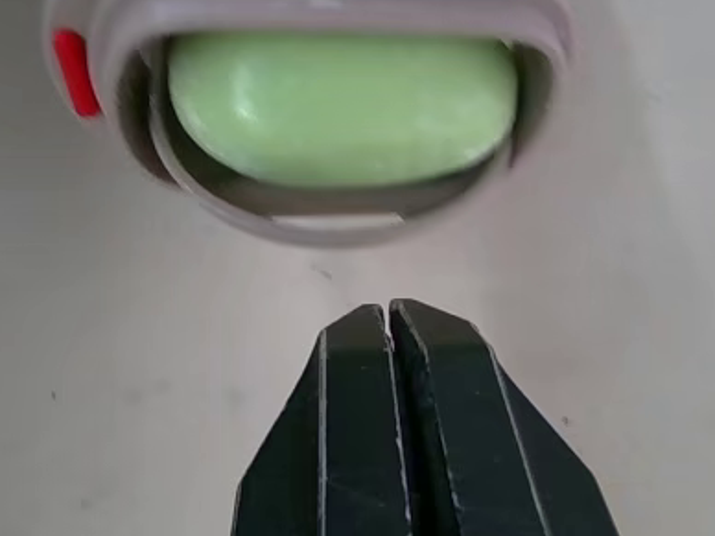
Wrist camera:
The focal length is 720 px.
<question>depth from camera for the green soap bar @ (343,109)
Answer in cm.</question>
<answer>8.2</answer>
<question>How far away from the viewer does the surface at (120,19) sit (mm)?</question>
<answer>79</answer>
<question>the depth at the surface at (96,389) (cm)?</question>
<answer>12.7</answer>
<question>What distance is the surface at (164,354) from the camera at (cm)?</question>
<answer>13.0</answer>
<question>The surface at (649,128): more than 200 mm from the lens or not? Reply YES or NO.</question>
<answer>NO</answer>
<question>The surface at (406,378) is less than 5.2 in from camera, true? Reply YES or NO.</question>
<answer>YES</answer>
